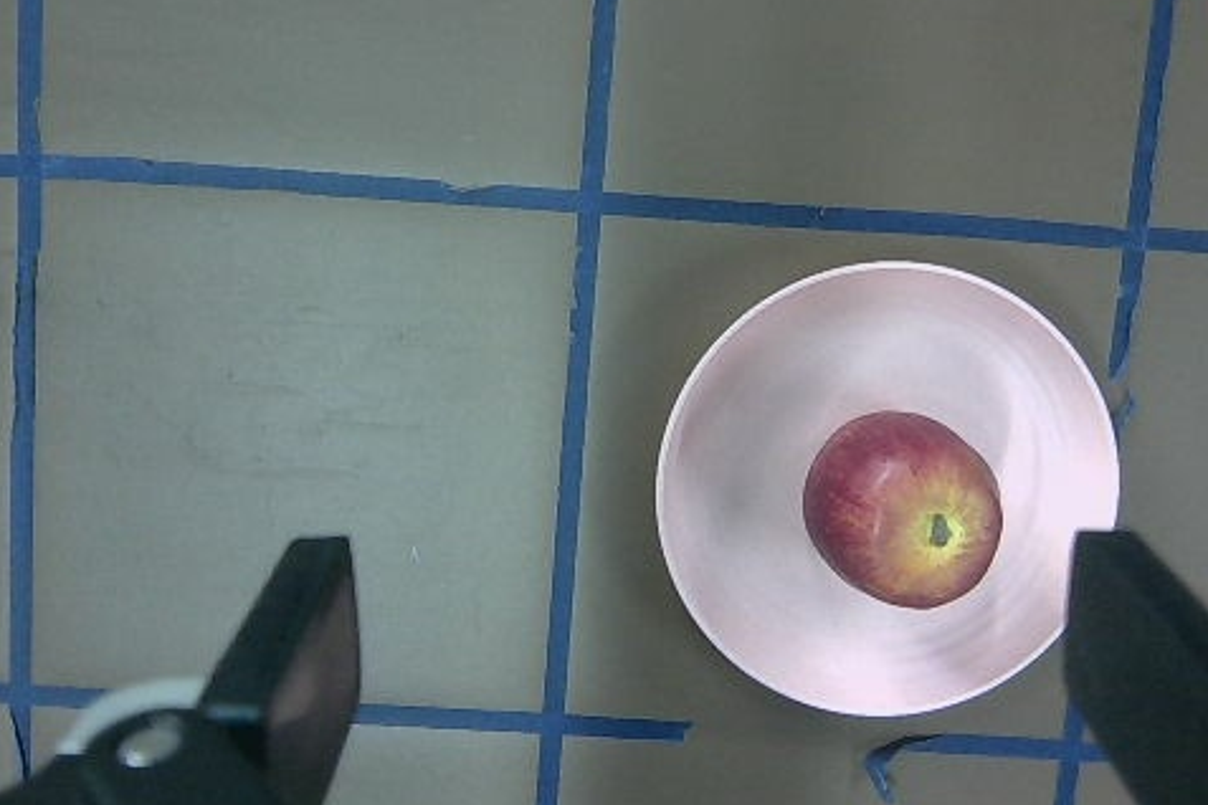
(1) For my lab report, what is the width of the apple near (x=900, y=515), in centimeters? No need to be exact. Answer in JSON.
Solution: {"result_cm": 8}
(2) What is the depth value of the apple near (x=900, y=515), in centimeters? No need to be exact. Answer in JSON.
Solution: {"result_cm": 45}
